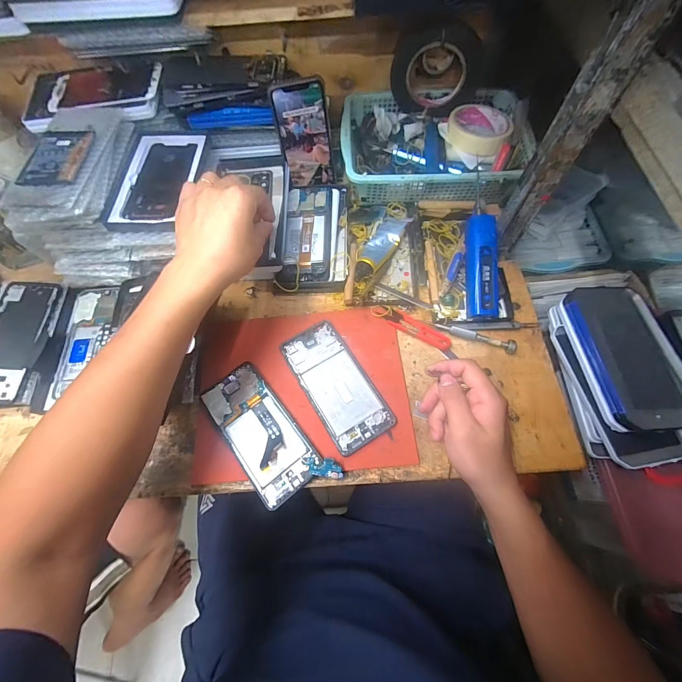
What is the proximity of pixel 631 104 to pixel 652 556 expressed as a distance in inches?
17.59

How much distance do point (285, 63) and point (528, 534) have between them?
621 mm

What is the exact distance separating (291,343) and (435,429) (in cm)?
20.3

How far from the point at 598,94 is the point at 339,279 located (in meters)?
0.308

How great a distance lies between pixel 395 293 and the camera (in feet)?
1.460

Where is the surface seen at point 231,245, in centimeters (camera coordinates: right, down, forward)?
(-10.2, -8.9, 30.3)

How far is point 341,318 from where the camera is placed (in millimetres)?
433

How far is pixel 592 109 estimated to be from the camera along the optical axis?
0.949ft

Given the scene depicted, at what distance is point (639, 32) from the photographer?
0.239 m

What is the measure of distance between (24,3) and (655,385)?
2.580 ft

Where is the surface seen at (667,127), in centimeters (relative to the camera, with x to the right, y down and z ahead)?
(24.9, -16.3, 24.6)

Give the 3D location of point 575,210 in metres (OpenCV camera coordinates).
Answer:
(0.413, -0.229, 0.567)

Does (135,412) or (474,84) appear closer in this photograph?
(135,412)

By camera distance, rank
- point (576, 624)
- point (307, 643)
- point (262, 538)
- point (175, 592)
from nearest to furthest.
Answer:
1. point (576, 624)
2. point (307, 643)
3. point (262, 538)
4. point (175, 592)

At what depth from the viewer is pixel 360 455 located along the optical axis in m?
0.365

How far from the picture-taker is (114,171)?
397 millimetres

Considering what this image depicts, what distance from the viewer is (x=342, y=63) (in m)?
0.465

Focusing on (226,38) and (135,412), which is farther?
(226,38)

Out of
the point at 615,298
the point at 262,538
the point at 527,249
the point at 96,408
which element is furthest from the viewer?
the point at 527,249

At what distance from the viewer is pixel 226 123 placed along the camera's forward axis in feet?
1.498

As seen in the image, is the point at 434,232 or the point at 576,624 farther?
the point at 434,232

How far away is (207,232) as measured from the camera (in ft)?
0.990

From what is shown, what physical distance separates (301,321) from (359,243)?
14.4 centimetres
